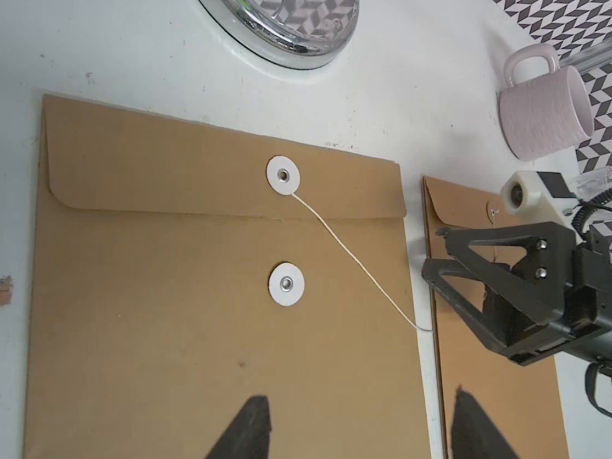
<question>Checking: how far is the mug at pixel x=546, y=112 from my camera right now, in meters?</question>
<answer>0.452 m.</answer>
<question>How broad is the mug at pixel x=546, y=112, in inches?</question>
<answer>4.5 in.</answer>
